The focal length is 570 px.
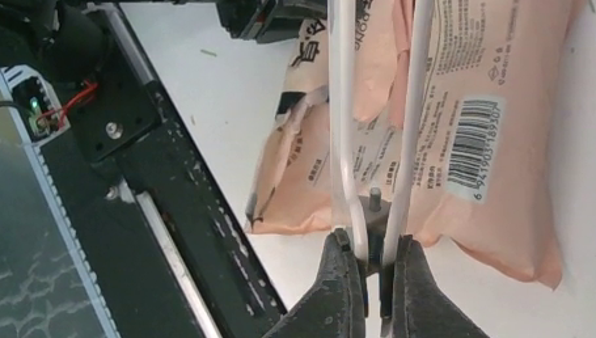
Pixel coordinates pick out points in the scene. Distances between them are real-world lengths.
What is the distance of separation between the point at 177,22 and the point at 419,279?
0.467 meters

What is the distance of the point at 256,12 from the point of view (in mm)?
412

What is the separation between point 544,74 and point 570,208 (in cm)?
9.9

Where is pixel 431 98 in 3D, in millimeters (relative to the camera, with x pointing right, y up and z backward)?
(97, 51, -401)

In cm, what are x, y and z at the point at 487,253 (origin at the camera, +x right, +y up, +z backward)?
(12.7, -5.7, -36.3)

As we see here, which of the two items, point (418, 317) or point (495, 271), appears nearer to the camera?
point (418, 317)

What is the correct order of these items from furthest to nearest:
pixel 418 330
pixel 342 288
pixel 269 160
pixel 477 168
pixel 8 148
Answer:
pixel 8 148 > pixel 269 160 > pixel 477 168 > pixel 342 288 > pixel 418 330

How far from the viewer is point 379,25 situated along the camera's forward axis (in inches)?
17.33

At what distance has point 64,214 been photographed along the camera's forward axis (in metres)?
0.507

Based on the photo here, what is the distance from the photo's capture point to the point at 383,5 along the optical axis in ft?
1.450

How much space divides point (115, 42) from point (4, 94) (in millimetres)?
120

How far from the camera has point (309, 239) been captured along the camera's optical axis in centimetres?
43.8

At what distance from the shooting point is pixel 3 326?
494mm

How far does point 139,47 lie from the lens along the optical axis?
1.761 ft

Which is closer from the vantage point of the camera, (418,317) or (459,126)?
(418,317)

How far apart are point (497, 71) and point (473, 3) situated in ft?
0.187

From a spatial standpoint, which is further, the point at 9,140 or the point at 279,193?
the point at 9,140

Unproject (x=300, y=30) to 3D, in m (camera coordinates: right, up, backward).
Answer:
(0.004, 0.107, -0.448)

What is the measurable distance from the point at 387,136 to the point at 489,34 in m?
0.107

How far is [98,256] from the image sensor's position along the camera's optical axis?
0.485m

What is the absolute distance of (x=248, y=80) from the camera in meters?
0.493

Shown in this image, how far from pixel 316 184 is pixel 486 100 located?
0.465 ft

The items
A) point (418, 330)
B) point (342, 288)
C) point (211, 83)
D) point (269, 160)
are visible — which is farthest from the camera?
point (211, 83)
